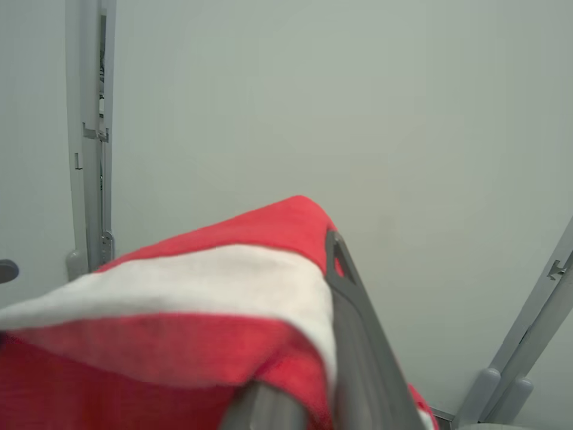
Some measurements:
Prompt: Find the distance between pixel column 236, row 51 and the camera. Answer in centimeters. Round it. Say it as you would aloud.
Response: Fifty-seven centimetres

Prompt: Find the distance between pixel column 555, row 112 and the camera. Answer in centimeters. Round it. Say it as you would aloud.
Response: Forty-three centimetres

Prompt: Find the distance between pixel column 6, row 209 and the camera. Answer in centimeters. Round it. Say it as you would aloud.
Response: Fifty-two centimetres

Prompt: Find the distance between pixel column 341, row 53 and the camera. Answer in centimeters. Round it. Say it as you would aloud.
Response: Fifty-one centimetres

